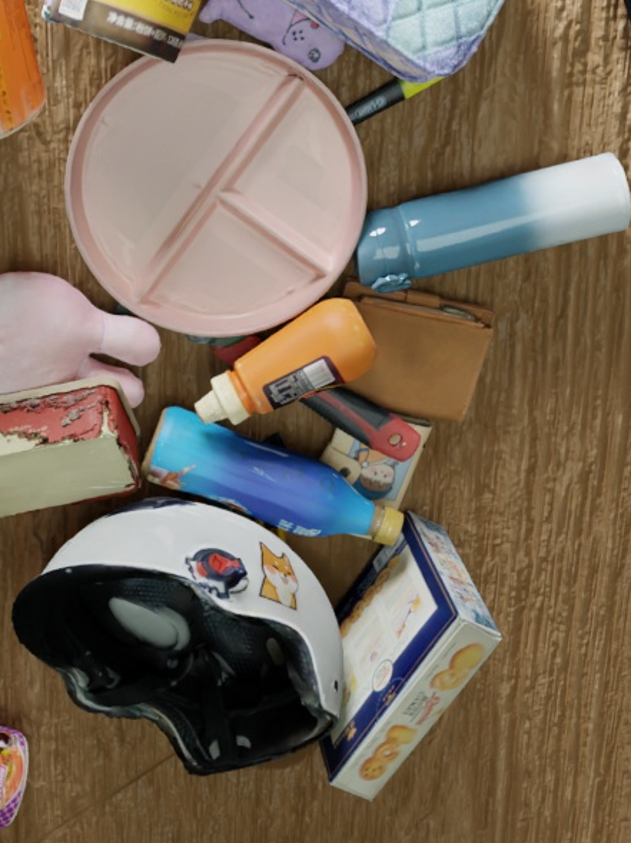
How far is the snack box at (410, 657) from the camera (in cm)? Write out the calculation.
Edges: (465, 567), (321, 750)
Actual size ≈ 19.6 cm
Size in the image = √((465 - 321)² + (750 - 567)²) = 233 px
Focal length ≈ 1310 px
Depth = focal length × actual size / size in the image = 1310 × 19.6 / 233 = 110.2 cm
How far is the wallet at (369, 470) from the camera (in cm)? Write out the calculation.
Edges: (419, 421), (375, 502)
Actual size ≈ 8.0 cm
Size in the image = √((419 - 375)² + (502 - 421)²) = 92 px
Depth = focal length × actual size / size in the image = 1310 × 8.0 / 92 = 113.9 cm
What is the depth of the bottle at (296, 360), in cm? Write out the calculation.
Edges: (202, 420), (361, 314)
Actual size ≈ 15.0 cm
Size in the image = √((361 - 202)² + (420 - 314)²) = 191 px
Depth = focal length × actual size / size in the image = 1310 × 15.0 / 191 = 102.9 cm
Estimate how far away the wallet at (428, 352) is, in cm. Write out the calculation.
Edges: (363, 318), (494, 318)
Actual size ≈ 10.9 cm
Size in the image = 494 - 363 = 131 px
Depth = focal length × actual size / size in the image = 1310 × 10.9 / 131 = 109.0 cm
